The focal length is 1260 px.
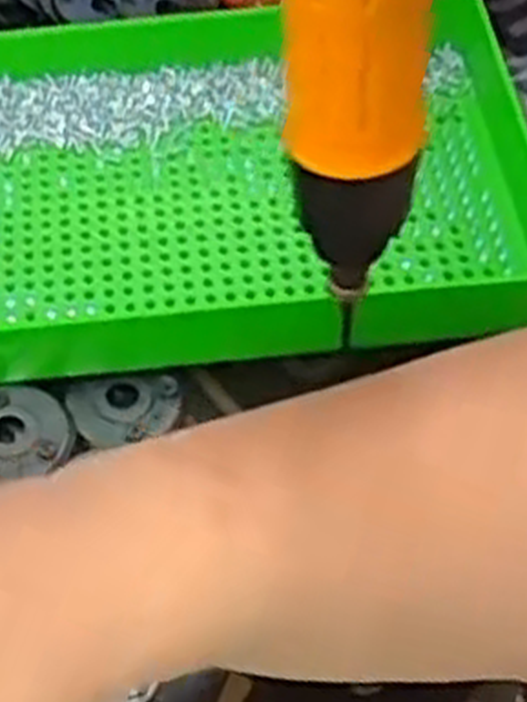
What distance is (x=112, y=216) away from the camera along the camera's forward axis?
465mm

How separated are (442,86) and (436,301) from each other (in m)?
0.13

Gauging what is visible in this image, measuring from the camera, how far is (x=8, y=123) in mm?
487

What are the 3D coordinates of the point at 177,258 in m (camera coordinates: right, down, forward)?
(-0.031, -0.034, 0.454)

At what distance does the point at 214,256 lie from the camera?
0.45 meters

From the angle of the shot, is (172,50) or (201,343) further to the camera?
(172,50)

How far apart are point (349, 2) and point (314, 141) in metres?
0.04

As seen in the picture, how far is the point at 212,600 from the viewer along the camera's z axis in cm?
25.6

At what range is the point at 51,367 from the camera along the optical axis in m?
0.42

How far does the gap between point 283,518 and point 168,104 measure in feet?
0.85

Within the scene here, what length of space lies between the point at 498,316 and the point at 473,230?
1.83 inches

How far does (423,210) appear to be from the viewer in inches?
18.39

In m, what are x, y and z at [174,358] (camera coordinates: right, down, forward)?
(-0.030, 0.002, 0.425)

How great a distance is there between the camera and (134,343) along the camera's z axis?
41.7cm

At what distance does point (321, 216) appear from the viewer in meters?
0.32

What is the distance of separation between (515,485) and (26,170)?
0.25 m

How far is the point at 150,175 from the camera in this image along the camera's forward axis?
0.47m

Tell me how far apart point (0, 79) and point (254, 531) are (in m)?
0.29

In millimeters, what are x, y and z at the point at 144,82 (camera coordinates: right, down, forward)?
(-47, -107, 498)
